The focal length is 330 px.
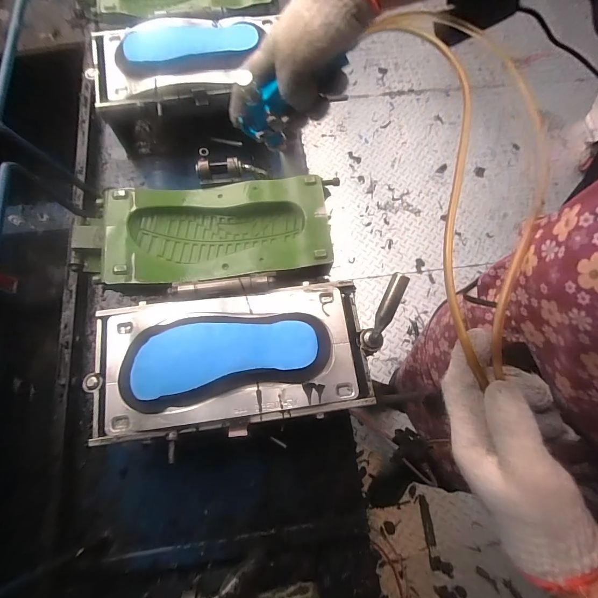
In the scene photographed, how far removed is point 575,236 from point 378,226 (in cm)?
139.5

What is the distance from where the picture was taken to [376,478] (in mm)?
1208

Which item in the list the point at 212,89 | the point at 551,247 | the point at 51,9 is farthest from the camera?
the point at 51,9

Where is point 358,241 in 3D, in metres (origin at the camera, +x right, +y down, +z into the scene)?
(0.272, -0.265, 1.506)

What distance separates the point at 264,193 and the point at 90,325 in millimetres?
428

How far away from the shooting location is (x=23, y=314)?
1.105 meters

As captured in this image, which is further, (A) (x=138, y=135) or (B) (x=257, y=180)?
(A) (x=138, y=135)

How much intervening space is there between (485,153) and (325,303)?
168.5cm

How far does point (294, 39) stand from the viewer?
278mm

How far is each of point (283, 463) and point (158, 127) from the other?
813 mm

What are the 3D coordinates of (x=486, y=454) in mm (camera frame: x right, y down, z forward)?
(126, 104, 220)

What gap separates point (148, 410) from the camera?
441 mm

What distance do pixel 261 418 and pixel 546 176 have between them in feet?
6.349

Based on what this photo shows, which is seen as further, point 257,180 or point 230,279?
point 257,180

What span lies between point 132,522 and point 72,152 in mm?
1446

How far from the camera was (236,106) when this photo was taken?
0.366 meters

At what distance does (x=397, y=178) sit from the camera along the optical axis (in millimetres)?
1658

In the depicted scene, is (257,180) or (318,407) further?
(257,180)

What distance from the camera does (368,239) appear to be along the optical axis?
4.978 feet

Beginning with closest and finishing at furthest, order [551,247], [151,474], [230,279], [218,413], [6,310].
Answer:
[551,247], [218,413], [230,279], [151,474], [6,310]

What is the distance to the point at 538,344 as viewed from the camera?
263 mm

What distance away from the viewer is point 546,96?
1873mm

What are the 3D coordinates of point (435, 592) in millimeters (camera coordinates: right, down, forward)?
(450, 968, 1083)
